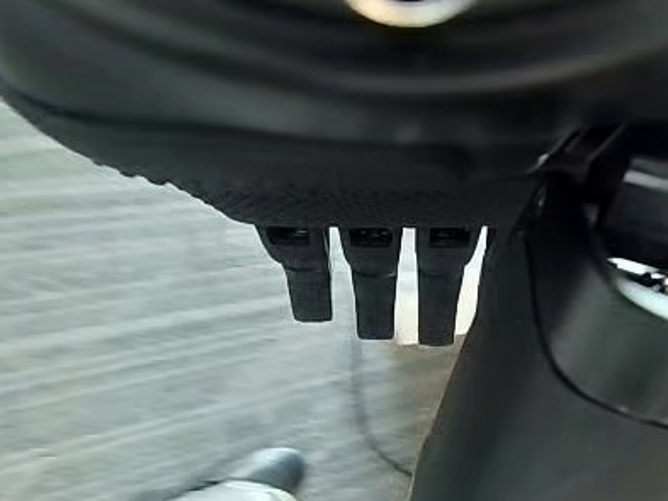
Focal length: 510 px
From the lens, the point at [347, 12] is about 5.4 cm away.
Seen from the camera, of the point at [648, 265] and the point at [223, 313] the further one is the point at [223, 313].
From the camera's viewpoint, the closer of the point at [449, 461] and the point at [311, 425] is the point at [449, 461].
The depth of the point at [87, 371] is 59.0 cm.
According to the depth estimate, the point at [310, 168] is 6.9 cm from the camera.
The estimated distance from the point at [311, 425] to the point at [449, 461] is 58.8 cm.
